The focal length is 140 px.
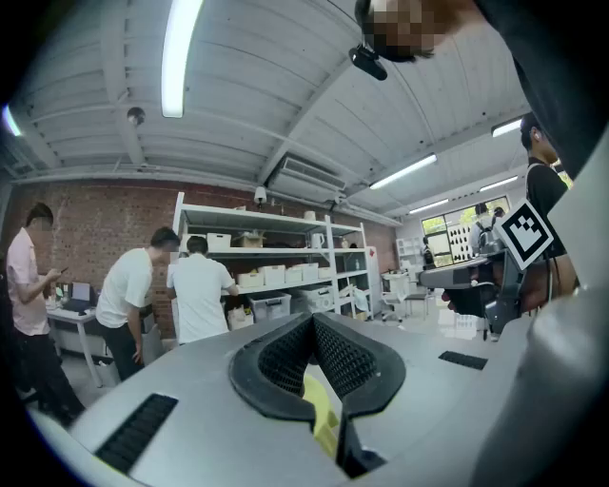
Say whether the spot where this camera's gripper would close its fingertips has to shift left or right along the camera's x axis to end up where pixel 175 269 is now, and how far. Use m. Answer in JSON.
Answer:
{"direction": "left", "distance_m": 0.916}

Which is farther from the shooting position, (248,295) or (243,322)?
(248,295)

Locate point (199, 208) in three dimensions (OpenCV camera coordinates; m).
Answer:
(-1.112, -0.342, 1.235)

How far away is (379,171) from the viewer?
2520 millimetres

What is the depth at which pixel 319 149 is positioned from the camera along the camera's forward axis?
77.65 inches

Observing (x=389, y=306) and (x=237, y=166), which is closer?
(x=237, y=166)

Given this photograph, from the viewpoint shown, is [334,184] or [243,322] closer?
[243,322]

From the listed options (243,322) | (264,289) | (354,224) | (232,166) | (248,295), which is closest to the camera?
(243,322)

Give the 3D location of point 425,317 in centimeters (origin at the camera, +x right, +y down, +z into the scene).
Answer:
(216.1, 138.9, 204.8)

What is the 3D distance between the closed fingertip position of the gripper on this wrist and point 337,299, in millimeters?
2120

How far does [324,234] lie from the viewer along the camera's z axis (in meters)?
2.717

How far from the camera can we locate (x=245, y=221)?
1751 mm

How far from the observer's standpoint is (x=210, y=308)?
0.796 metres

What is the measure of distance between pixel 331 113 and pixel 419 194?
343.1cm

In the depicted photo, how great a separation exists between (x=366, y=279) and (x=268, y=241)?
1980 millimetres

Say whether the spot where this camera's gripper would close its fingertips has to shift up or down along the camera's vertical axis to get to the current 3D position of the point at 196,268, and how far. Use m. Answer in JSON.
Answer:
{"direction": "down", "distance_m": 0.130}

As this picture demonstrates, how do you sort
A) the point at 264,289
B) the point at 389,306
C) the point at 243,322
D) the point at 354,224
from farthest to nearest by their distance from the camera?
1. the point at 354,224
2. the point at 389,306
3. the point at 264,289
4. the point at 243,322

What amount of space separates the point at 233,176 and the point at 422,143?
3293mm

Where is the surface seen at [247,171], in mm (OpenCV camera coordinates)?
(-1075, -1248, 2271)

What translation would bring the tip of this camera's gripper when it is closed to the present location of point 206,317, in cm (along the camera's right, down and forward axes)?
(-68.1, 43.7, 65.0)

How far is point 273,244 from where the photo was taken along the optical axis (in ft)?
5.649

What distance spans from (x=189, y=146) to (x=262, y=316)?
2.437 metres

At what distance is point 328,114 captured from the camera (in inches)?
54.37

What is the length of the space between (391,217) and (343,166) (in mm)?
3855

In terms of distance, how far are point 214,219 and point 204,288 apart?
1052mm

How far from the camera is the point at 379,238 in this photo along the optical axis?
448.0cm

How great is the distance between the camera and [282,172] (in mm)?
2031
